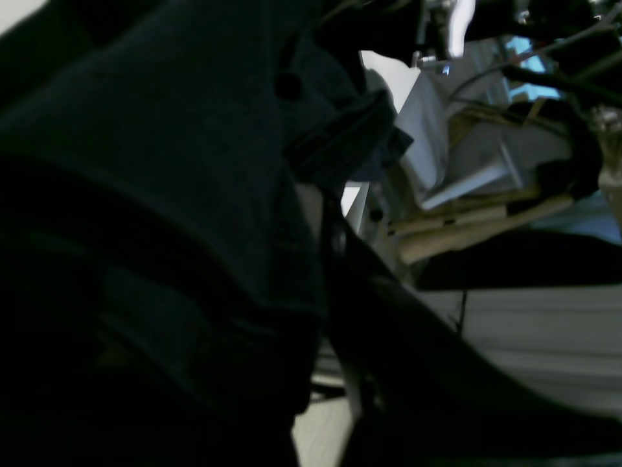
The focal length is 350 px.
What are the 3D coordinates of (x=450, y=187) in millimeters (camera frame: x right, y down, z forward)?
(560, -187, 1470)

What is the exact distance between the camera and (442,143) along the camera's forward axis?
161.5cm

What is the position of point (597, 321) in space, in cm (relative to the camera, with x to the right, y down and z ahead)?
(17.9, 5.5, 23.0)

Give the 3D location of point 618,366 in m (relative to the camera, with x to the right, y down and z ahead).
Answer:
(0.183, 0.080, 0.219)

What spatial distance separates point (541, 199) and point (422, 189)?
435 mm

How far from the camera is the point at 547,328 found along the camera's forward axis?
24.3 cm

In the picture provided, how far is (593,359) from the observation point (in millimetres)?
226

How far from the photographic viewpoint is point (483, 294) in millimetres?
281

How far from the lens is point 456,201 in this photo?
1557 mm

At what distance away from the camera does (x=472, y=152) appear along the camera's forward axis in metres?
1.487

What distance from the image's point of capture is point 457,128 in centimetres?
168.0

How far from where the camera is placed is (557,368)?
236 millimetres

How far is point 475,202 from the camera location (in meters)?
1.515

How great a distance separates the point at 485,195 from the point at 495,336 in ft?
4.548

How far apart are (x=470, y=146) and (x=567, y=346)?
57.40 inches
